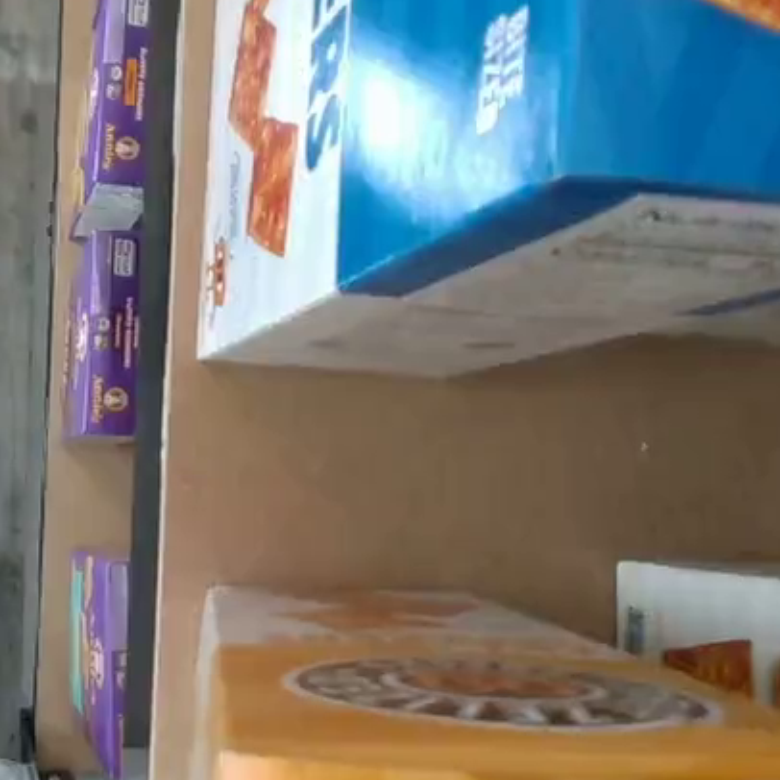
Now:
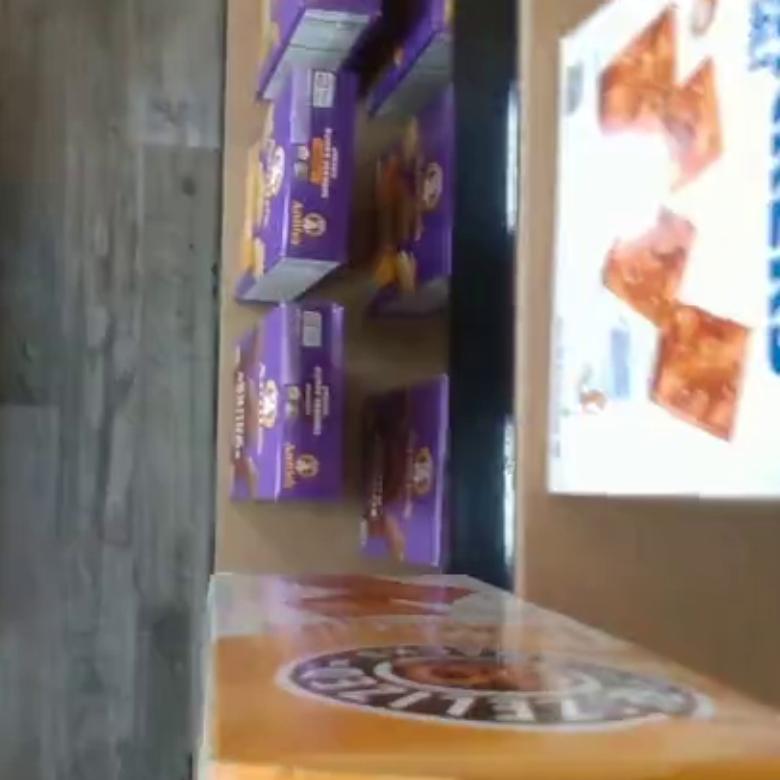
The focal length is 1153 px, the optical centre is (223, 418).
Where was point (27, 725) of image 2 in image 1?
out of view
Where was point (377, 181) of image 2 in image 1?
hidden
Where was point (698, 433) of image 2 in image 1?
[269, 256]
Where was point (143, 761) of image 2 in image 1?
out of view
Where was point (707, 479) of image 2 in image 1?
[273, 305]
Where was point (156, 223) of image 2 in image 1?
out of view
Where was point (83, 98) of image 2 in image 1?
out of view
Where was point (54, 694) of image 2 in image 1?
out of view
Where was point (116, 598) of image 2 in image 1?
out of view
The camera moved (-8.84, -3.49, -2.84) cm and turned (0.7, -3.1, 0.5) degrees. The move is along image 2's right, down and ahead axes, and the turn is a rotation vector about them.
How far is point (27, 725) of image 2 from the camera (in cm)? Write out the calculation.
Match in image 1: out of view, so can't triangulate
Estimated depth: about 102.6 cm
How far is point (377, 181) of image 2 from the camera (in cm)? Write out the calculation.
Match in image 1: hidden, so can't triangulate
Estimated depth: about 101.7 cm
